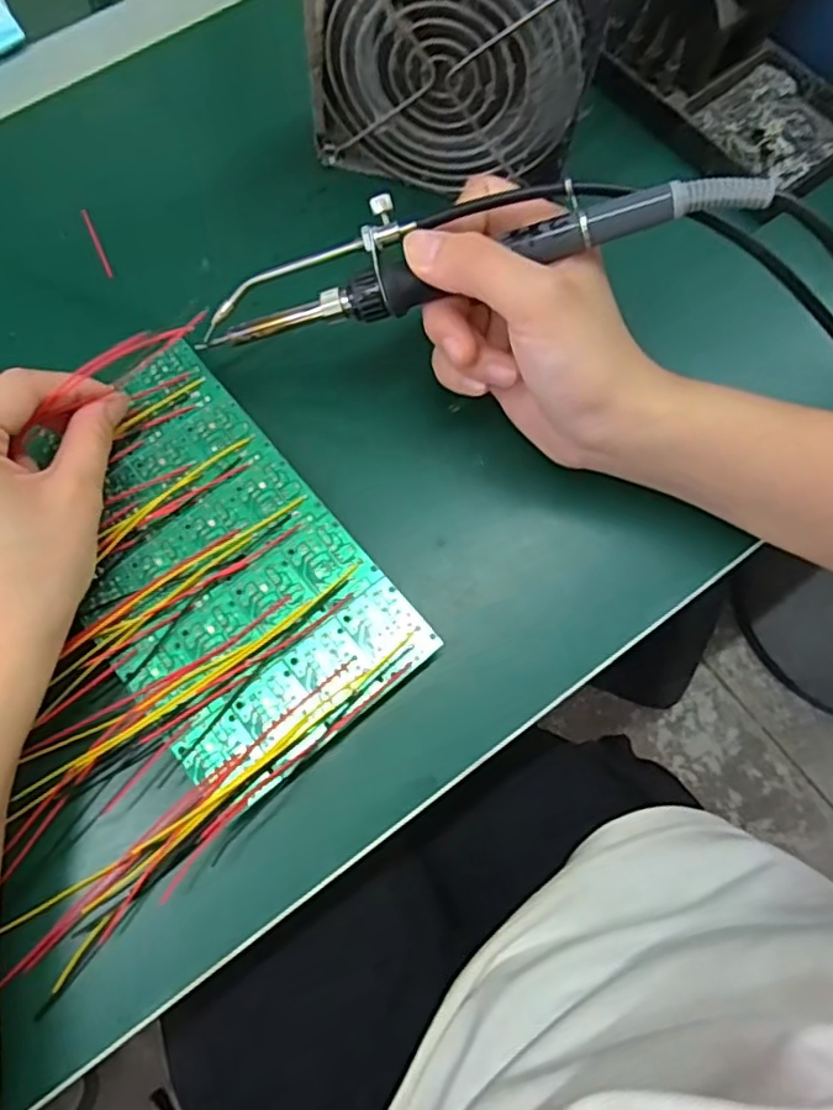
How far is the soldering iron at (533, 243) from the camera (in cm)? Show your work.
Edges: (208, 340), (777, 187)
Actual size parallel to the image plane ≈ 21.9 cm
Apparent size = √((777 - 208)² + (340 - 187)²) = 589 px
Focal length ≈ 710 px
Distance = focal length × actual size / apparent size = 710 × 21.9 / 589 = 26.4 cm
